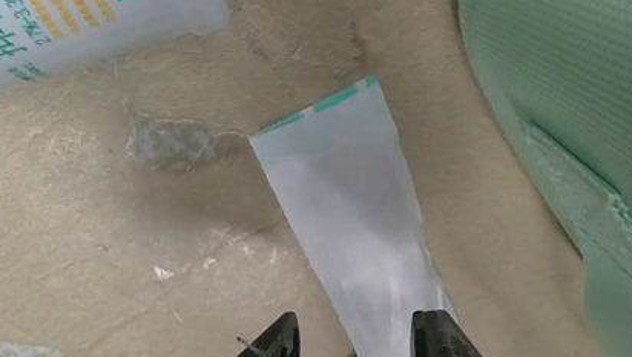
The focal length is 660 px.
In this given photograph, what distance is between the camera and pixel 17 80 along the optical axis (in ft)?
0.344

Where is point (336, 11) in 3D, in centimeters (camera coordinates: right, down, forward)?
(0.5, -3.6, 14.5)

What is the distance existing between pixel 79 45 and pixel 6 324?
90mm

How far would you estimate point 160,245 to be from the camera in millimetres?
162

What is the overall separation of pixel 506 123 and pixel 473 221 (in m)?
0.037

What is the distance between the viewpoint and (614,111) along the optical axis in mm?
93

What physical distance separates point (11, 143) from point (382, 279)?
91 millimetres

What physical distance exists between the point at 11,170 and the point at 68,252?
22 millimetres

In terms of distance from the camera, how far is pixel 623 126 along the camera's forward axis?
9.1 cm

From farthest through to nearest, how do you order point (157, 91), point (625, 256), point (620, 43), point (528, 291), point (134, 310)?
point (528, 291) > point (134, 310) > point (157, 91) > point (625, 256) > point (620, 43)

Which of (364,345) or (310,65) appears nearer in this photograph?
(310,65)

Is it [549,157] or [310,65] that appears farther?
[310,65]

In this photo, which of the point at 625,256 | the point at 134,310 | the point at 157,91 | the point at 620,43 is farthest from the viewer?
the point at 134,310

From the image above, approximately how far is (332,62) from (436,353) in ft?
0.228

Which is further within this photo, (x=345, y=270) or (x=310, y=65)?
(x=345, y=270)

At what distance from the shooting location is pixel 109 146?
14.9cm

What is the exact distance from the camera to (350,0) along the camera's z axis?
0.475ft

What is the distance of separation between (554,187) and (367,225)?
4.8 centimetres

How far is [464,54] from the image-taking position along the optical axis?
155mm

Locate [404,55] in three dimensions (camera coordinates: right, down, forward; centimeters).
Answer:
(2.1, -2.8, 15.3)

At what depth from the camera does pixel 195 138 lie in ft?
0.498

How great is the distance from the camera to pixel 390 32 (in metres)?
0.150

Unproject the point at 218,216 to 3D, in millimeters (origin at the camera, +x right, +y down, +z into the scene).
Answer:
(-23, 9, 161)
